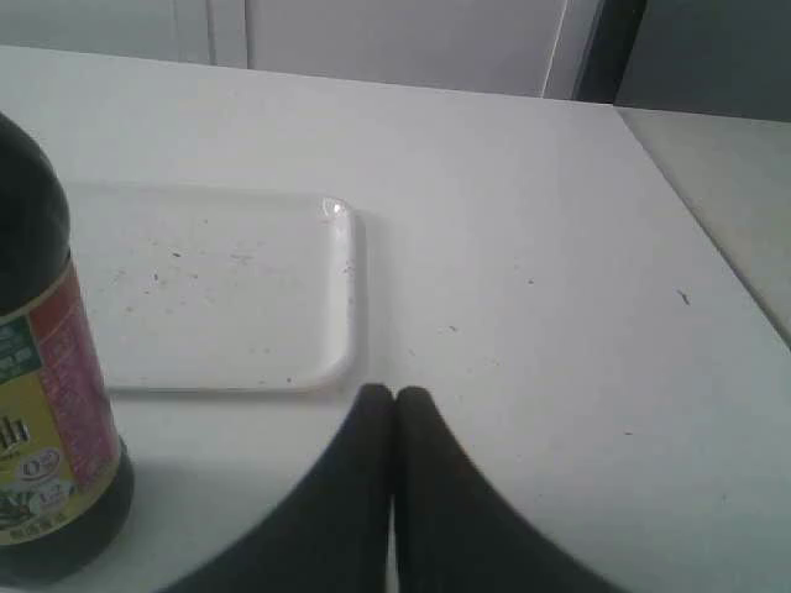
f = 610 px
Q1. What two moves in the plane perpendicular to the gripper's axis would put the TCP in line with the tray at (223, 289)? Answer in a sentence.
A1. Aligning the claw with the tray at (223, 289) in the gripper's own frame takes 103 mm left and 71 mm down.

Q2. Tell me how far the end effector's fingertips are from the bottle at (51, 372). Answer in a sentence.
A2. The fingertips are 115 mm from the bottle at (51, 372).

